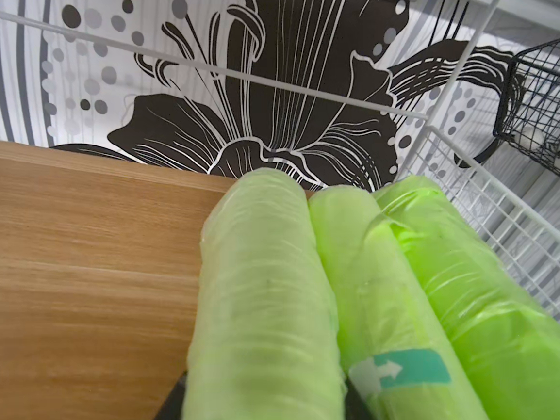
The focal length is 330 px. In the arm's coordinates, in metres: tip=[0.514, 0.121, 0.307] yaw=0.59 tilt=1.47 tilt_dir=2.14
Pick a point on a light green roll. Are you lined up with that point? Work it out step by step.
Light green roll: pixel (261, 314)
Spot straight below the gripper: (264, 388)
Gap right in the image ≈ -0.007 m
Gap up in the image ≈ 0.002 m
Image right, in the arm's axes = (cos(yaw), sin(yaw)) = (cos(0.59), sin(0.59)) = (0.831, 0.556)
Image up, in the arm's axes = (-sin(yaw), cos(yaw)) = (-0.556, 0.831)
Move = gap right × image right + gap up × image up = -0.007 × (0.831, 0.556) + 0.002 × (-0.556, 0.831) = (-0.007, -0.002) m
Goal = tip + move = (0.514, 0.121) + (-0.007, -0.002) = (0.507, 0.119) m
Length of the move = √((-0.007)² + (-0.002)²) = 0.007 m
Lined up (within 0.02 m)? 0.007 < 0.02, so yes
